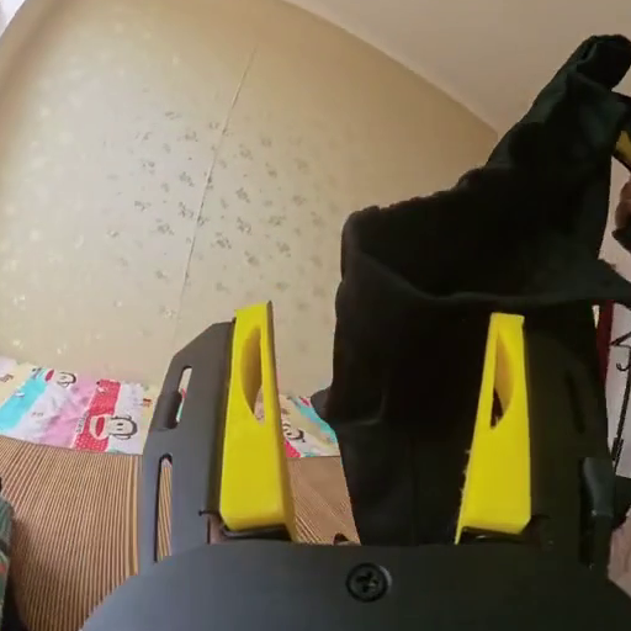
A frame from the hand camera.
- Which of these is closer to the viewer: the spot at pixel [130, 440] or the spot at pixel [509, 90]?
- the spot at pixel [130, 440]
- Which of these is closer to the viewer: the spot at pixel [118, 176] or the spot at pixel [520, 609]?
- the spot at pixel [520, 609]
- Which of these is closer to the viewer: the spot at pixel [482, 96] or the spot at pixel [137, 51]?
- the spot at pixel [137, 51]
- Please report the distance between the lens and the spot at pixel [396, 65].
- 2.33 m
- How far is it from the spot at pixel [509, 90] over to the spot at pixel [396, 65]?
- 0.98 m
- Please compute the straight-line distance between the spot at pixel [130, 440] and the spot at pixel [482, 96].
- 3.38 m
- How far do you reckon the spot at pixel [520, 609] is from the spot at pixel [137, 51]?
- 2.58 m
